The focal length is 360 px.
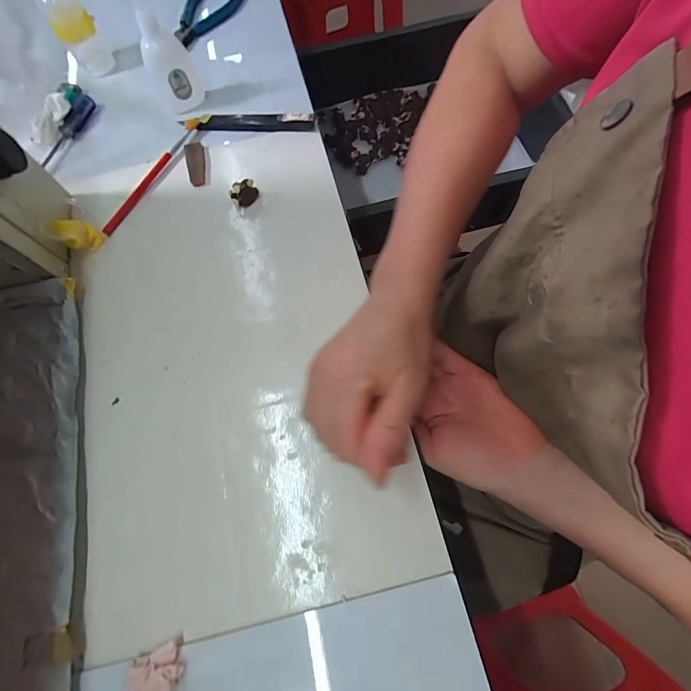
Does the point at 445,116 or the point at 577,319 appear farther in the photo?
the point at 445,116

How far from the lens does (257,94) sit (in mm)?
375

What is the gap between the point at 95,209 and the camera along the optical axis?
34.7 centimetres

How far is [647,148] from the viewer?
144 millimetres

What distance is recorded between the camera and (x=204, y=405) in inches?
11.93

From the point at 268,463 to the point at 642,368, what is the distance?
0.217 metres

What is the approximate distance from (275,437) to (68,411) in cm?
15.3

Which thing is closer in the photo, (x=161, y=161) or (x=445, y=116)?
(x=445, y=116)

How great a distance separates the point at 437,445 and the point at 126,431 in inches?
9.14

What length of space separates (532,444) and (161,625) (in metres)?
0.263

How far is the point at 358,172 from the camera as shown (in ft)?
2.310

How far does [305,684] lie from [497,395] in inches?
8.55

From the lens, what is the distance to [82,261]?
31.9 cm

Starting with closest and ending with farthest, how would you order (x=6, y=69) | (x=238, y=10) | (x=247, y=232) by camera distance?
(x=247, y=232), (x=6, y=69), (x=238, y=10)

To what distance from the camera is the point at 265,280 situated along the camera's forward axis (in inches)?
12.41

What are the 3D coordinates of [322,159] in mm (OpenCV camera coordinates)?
(-23, -180, 348)

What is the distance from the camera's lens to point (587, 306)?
16.1 cm

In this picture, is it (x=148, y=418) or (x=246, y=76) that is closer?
(x=148, y=418)

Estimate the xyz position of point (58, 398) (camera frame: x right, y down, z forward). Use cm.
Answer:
(-20.9, 3.9, 26.2)

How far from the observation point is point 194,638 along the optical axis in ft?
0.716

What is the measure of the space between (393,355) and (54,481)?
0.240 m

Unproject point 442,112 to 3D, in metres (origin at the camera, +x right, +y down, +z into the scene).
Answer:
(0.070, -0.168, 0.260)

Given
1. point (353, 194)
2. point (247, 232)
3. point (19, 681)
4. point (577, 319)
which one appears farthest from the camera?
point (353, 194)
